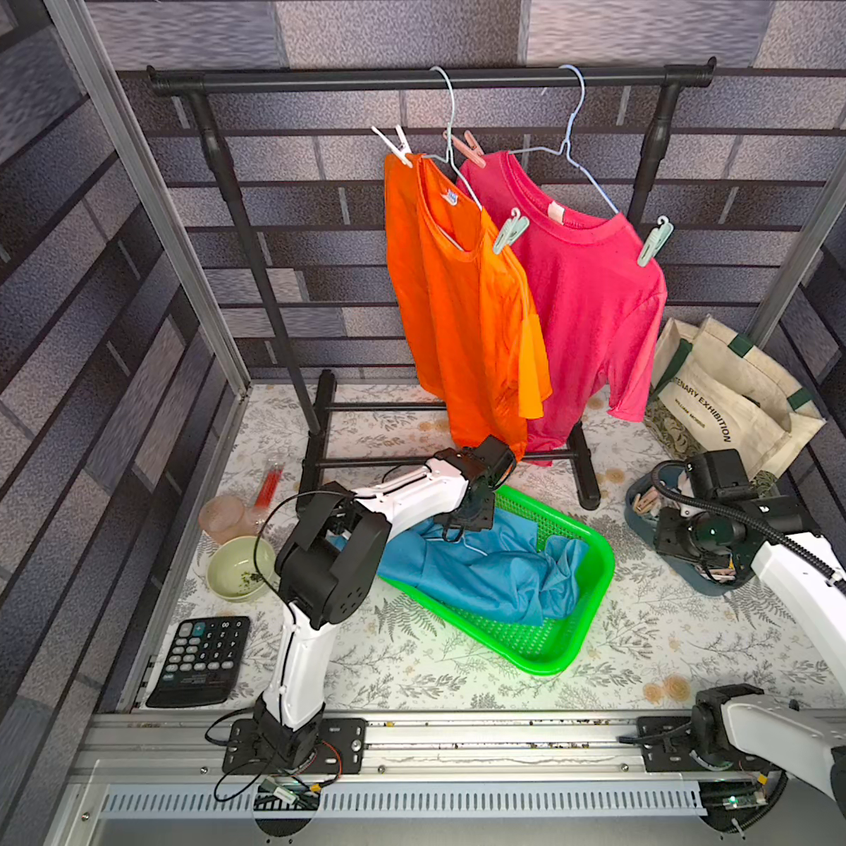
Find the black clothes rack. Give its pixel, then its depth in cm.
(579, 433), 111.3 cm
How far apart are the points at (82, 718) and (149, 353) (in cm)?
58.5
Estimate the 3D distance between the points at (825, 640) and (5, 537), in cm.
90.5
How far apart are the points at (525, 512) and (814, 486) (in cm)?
56.2
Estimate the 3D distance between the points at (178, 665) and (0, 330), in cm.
53.9
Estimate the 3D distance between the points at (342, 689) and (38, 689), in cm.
39.9
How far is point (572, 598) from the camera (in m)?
0.859
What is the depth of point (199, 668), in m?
0.807
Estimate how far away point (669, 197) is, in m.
0.941
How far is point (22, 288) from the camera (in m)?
0.643
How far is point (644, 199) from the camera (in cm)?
73.1
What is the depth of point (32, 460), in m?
0.660
